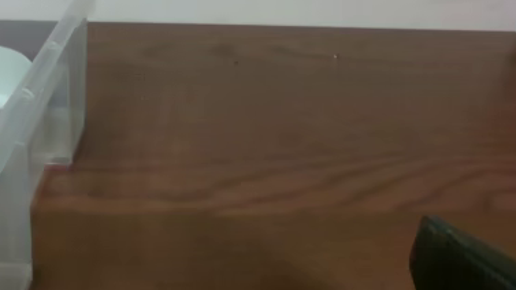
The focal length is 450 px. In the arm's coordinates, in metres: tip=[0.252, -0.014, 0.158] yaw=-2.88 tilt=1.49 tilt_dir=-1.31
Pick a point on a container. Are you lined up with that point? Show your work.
Container: at (40, 67)
Where the gripper would land if it went straight down: below the image
Error right in the image ≈ -0.079 m
Error up in the image ≈ 0.136 m
Image right, in the arm's axes = (cos(yaw), sin(yaw)) = (cos(-2.88), sin(-2.88)) = (-0.966, -0.259)
Image up, in the arm's axes = (-sin(yaw), cos(yaw)) = (0.259, -0.966)
Move = error right · image right + error up · image up = -0.079 · (-0.966, -0.259) + 0.136 · (0.259, -0.966) = (0.112, -0.111) m
Goal = tip + move = (0.252, -0.014) + (0.112, -0.111) = (0.364, -0.125) m
Distance to move = √(0.112² + (-0.111)²) = 0.158 m
Lined up (within 0.02 m)? 0.158 ≥ 0.02, so no
